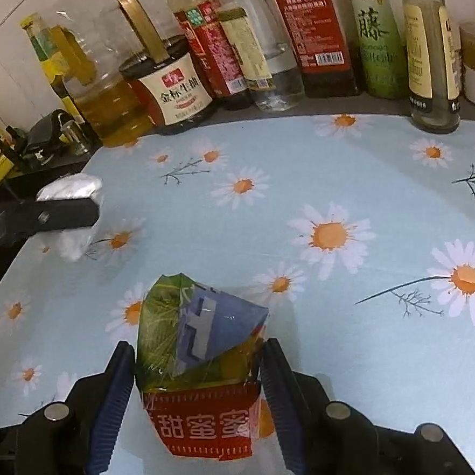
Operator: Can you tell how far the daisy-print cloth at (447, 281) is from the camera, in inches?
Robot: 6.4 inches
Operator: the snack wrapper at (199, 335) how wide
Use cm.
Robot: 4.3 centimeters
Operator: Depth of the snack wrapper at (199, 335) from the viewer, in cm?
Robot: 11.4 centimeters
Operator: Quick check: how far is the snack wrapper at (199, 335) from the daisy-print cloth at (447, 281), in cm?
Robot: 16.6 centimeters
